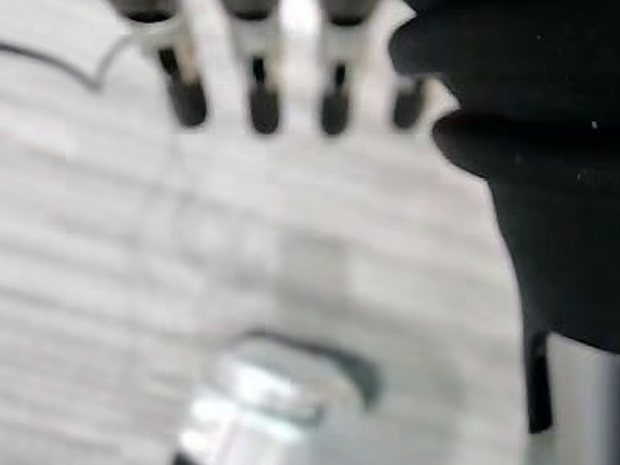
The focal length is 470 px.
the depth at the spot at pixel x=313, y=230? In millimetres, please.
619 mm.

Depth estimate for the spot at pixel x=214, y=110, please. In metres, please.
Roughly 0.620 m.

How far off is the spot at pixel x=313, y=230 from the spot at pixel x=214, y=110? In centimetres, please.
Roughly 20.6 cm in a straight line.

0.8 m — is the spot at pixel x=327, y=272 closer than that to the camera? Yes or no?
Yes.

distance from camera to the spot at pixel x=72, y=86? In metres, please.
0.587 m.

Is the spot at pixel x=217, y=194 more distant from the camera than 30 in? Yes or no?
No.

